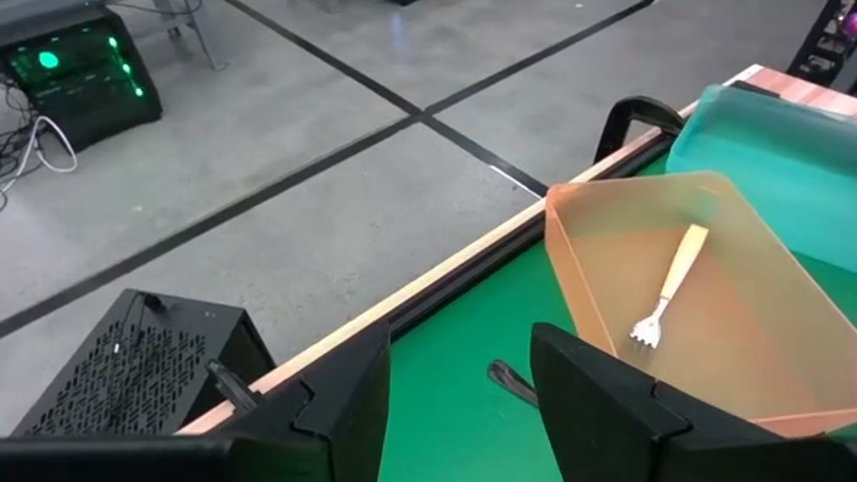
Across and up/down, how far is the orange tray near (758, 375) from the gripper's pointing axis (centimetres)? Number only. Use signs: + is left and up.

(-27.9, -16.9)

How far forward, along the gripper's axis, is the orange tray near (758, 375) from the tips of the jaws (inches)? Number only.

9.5

